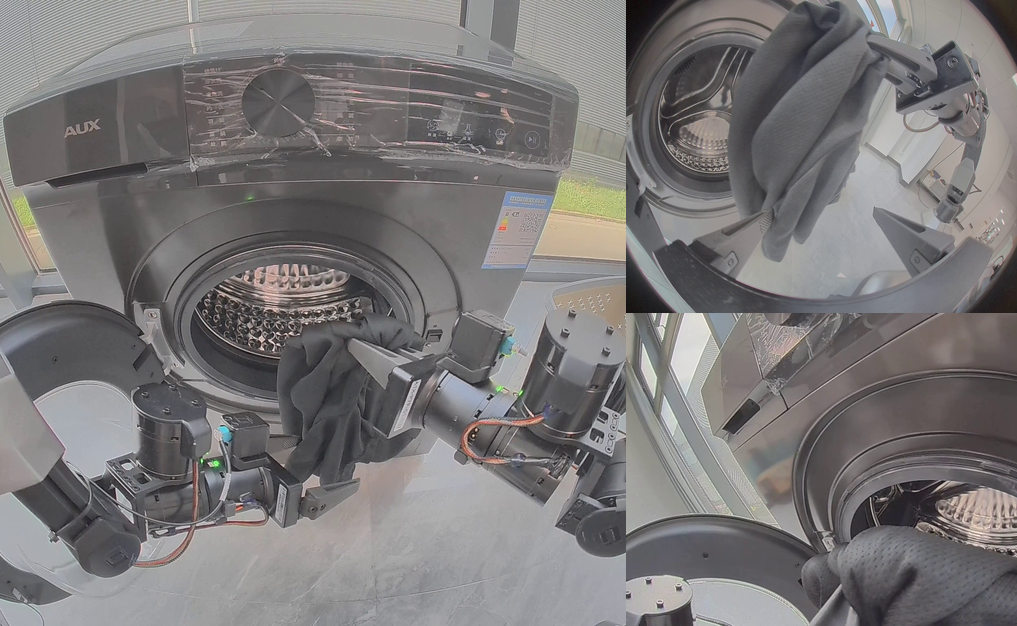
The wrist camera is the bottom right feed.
(1) Camera-to-point at (662, 452) range? Give it in millimeters. No need to be exact.
Solution: 3431
(2) How far off is the point at (662, 452) from the point at (698, 455)? Give it in millimeters. No need to be exact.
Solution: 1305
(3) Please give distance of the point at (823, 461) from the point at (862, 382). Give it in millimeters. No need to be exact.
Solution: 115
(4) Is the point at (956, 454) farther from the camera than the point at (818, 390)? (Y/N)
Solution: N
(5) Which lies at the greater depth: the point at (823, 461) or the point at (698, 455)?
Solution: point at (698, 455)
(6) Can you measure the point at (895, 410) to the point at (818, 390)? Give it in millimeters. No need to be exact.
Solution: 75
(7) How far off is the point at (862, 382) from whoever took this picture? Give it in millimeters. No need to be exact.
Solution: 184
